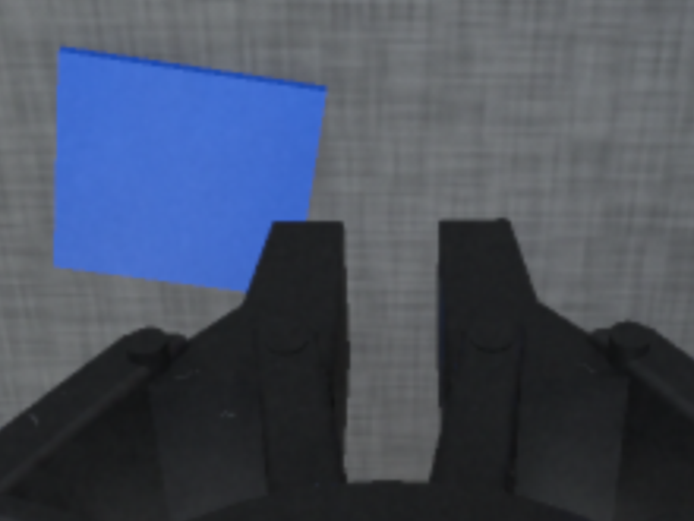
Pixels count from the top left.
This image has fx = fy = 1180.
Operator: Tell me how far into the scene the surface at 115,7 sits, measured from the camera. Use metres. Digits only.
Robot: 0.202
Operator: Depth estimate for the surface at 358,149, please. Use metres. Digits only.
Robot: 0.217
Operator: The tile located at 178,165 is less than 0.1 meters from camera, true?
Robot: Nope.
